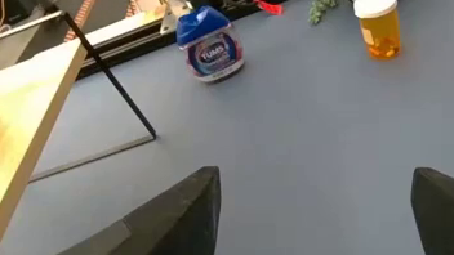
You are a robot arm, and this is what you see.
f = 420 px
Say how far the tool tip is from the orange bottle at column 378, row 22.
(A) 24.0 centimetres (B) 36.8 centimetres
(B)
